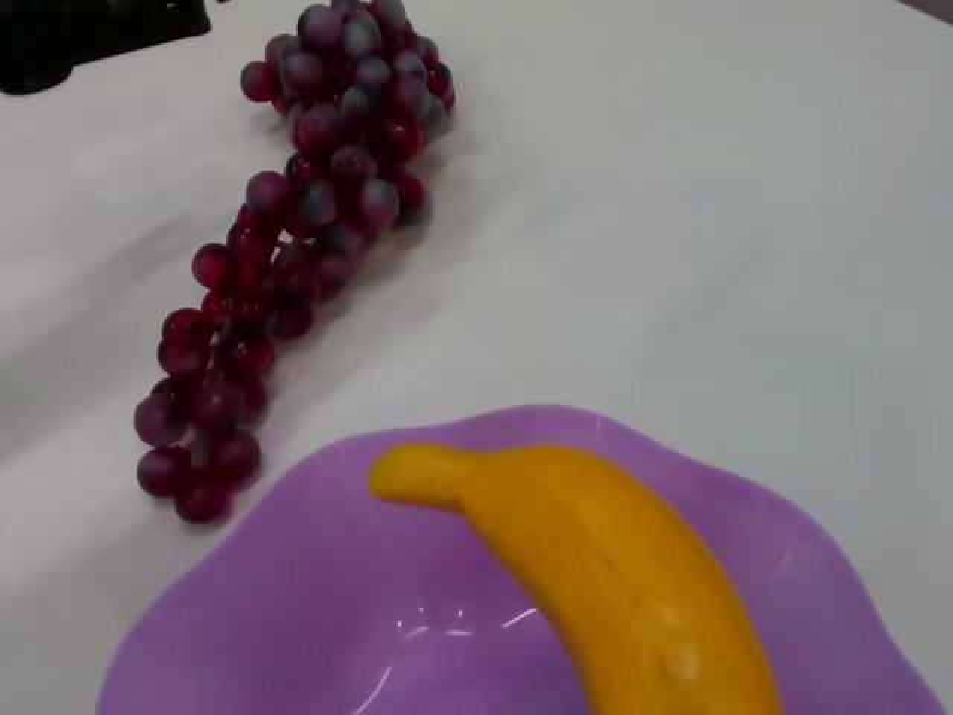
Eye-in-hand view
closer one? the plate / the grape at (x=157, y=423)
the plate
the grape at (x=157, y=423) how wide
0.015 metres wide.
